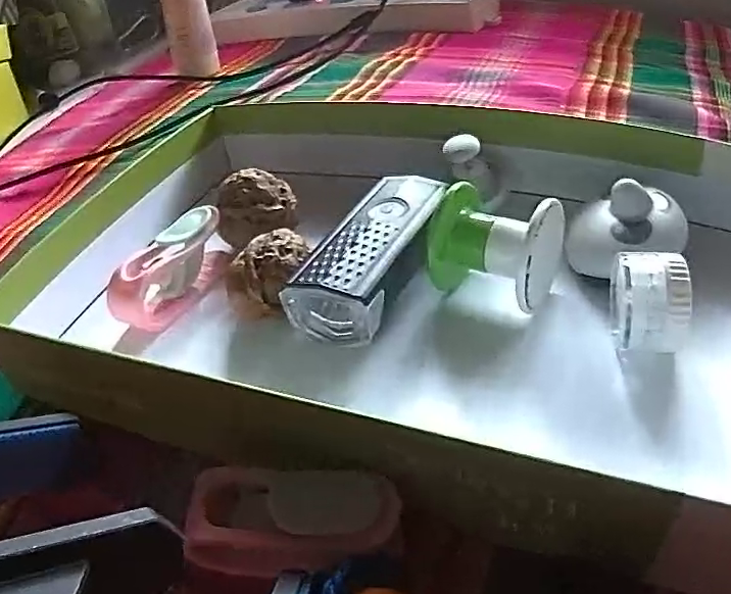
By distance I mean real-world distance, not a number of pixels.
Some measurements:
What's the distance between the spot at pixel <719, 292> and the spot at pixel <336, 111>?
around 6.2 inches
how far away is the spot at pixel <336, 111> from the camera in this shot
around 9.7 inches
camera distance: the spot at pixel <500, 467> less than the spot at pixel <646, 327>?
yes
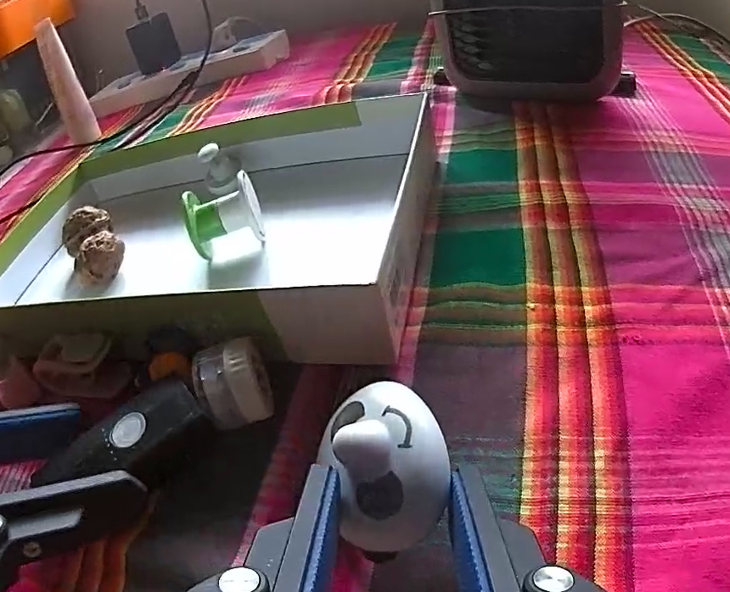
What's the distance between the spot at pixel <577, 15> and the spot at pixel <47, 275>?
around 13.6 inches
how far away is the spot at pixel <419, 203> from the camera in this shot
around 8.4 inches
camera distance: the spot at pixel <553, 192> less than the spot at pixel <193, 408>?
no
